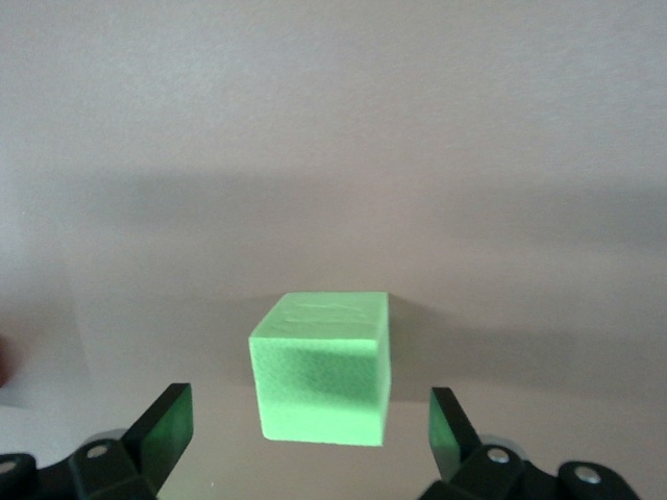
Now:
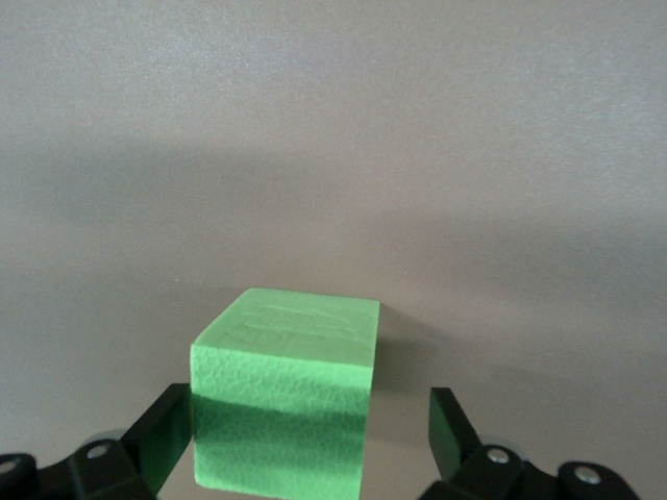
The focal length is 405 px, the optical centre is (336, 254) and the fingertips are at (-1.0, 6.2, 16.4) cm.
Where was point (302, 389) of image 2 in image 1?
[330, 360]
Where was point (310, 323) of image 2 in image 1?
[332, 314]
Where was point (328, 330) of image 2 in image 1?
[346, 317]
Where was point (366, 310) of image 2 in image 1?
[376, 300]
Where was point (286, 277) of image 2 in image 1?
[313, 281]
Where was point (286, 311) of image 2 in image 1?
[314, 308]
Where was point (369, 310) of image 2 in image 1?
[378, 300]
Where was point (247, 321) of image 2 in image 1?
[287, 317]
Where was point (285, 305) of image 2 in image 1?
[314, 303]
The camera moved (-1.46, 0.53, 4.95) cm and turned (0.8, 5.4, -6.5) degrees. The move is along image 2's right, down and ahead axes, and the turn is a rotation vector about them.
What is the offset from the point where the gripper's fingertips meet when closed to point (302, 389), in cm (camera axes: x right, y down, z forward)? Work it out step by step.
In image 1: (330, 360)
Lens distortion: small
With the camera's turn undone = (330, 360) rotated by (-0.8, -5.4, 6.5) degrees = (279, 363)
Shift in y = 363 - 389 = -26 px
Pixels from centre = 363 - 254 = 109 px
Depth = (focal length * move down - pixels from centre * move ahead) / shift = (405 * 0.53 - 109 * 4.95) / (-26) = (214.65 - 539.55) / (-26) = -324.9 / (-26) = 12.5 cm
Right of the camera = (x - centre x) * depth / focal length = (302 - 336) * 12.5 / 405 = -1.0 cm
Down from the camera = (y - centre y) * depth / focal length = (389 - 254) * 12.5 / 405 = 4.2 cm
Offset = (right, down, depth) - fingertips = (-1.0, 4.2, 12.5) - (-1.0, 6.2, 16.4) = (0.0, -2.0, -3.9) cm
Between the fingers? no
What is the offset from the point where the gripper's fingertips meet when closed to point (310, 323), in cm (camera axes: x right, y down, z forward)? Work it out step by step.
In image 1: (332, 314)
Lens distortion: small
With the camera's turn undone = (332, 314) rotated by (-0.8, -5.4, 6.5) degrees = (287, 317)
Shift in x = 287 - 310 = -23 px
Pixels from centre = 287 - 336 = -49 px
Depth = (focal length * move right - pixels from centre * move ahead) / shift = (405 * (-1.46) - (-49) * 4.95) / (-23) = (-591.3 - (-242.55)) / (-23) = -348.75 / (-23) = 15.2 cm
Right of the camera = (x - centre x) * depth / focal length = (310 - 336) * 15.2 / 405 = -1.0 cm
Down from the camera = (y - centre y) * depth / focal length = (323 - 254) * 15.2 / 405 = 2.6 cm
Offset = (right, down, depth) - fingertips = (-1.0, 2.6, 15.2) - (-1.0, 6.2, 16.4) = (0.0, -3.6, -1.2) cm
Between the fingers? no
